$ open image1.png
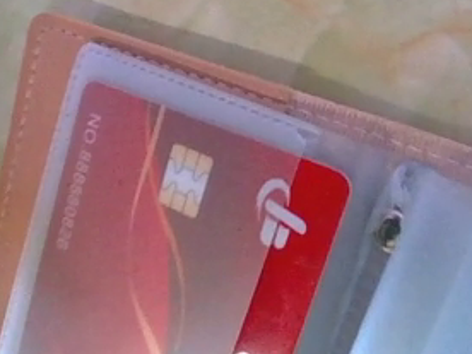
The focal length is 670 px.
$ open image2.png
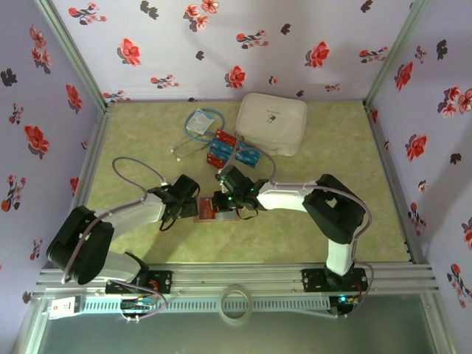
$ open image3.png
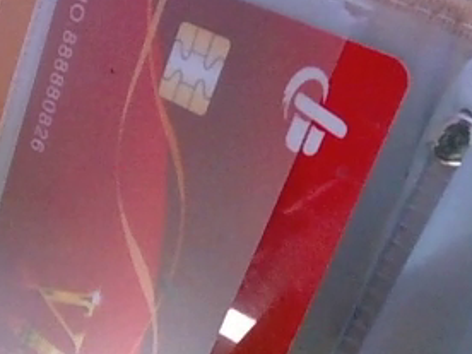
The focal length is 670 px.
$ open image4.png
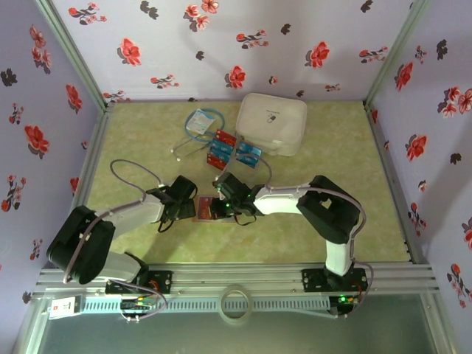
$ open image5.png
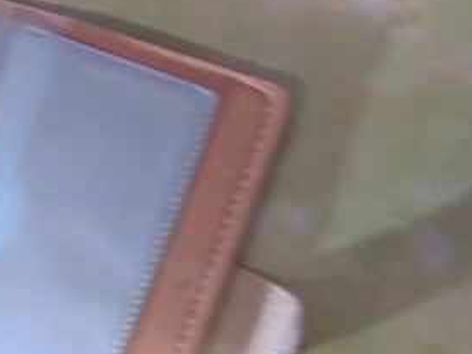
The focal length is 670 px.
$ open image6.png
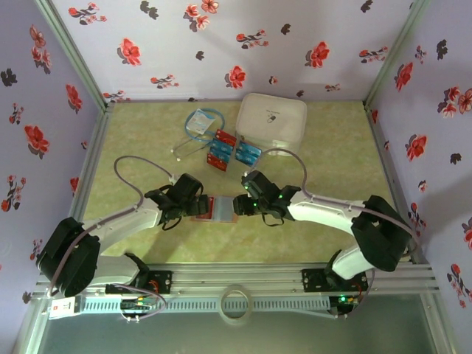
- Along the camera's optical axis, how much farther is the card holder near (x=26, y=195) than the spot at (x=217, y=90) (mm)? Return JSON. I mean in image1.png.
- {"answer_mm": 27}
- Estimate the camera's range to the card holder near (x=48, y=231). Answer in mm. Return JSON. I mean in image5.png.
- {"answer_mm": 158}
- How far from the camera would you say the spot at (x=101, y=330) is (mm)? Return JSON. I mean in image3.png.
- {"answer_mm": 104}
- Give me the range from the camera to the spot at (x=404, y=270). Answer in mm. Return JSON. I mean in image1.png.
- {"answer_mm": 100}
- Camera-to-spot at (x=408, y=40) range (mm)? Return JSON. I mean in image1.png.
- {"answer_mm": 107}
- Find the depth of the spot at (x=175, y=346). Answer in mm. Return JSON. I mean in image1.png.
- {"answer_mm": 119}
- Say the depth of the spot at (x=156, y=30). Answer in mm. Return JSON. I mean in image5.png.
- {"answer_mm": 162}
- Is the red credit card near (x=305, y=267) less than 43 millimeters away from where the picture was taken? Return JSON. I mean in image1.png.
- {"answer": false}
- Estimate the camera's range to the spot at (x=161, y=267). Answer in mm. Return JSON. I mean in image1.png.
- {"answer_mm": 120}
